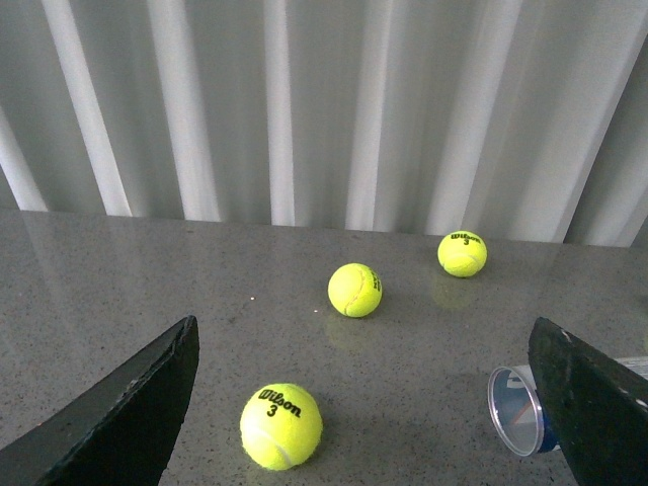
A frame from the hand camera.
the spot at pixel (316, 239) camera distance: 679mm
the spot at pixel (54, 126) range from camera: 656mm
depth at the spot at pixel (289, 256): 626mm
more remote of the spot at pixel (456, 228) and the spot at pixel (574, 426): the spot at pixel (456, 228)
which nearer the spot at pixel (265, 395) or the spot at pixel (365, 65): the spot at pixel (265, 395)
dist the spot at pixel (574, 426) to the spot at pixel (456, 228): 640mm
